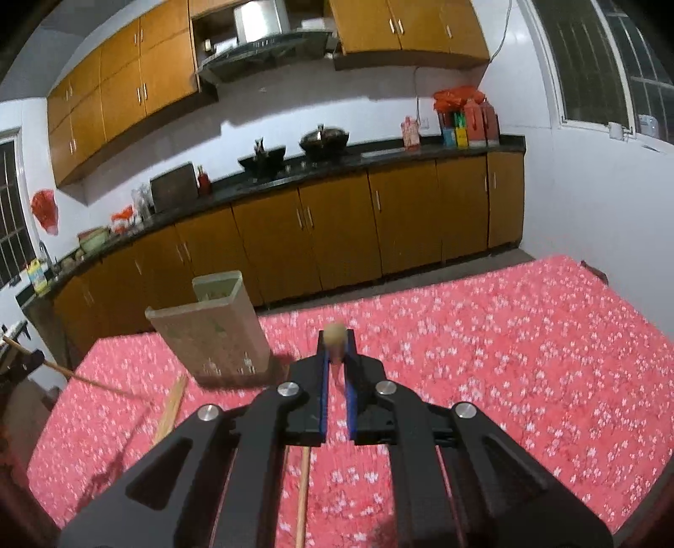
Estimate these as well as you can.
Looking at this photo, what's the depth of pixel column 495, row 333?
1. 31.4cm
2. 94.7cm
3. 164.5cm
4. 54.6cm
1.
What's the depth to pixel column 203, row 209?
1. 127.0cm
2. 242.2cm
1.
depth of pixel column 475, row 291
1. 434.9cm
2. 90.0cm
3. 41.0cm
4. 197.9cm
3.
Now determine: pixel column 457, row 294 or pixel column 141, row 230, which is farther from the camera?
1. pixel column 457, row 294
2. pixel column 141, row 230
2.
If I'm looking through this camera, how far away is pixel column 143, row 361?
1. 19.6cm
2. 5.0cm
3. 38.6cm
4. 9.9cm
3.
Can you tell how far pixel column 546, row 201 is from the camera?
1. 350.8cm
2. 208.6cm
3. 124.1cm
3.
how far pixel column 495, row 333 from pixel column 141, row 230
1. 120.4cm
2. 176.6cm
2.
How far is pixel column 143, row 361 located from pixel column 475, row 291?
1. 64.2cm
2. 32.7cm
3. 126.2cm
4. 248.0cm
1.
